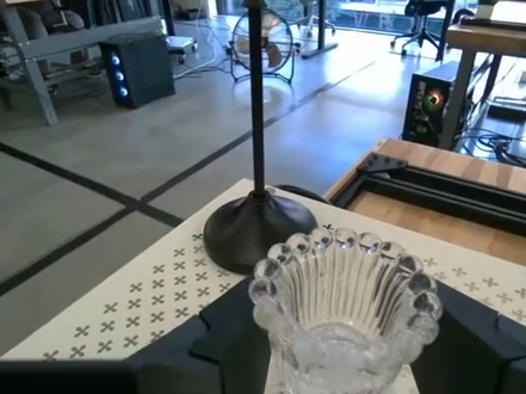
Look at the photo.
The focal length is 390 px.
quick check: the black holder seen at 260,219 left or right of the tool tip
That's left.
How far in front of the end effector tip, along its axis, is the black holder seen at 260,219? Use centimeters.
That'd be 10.9 cm.
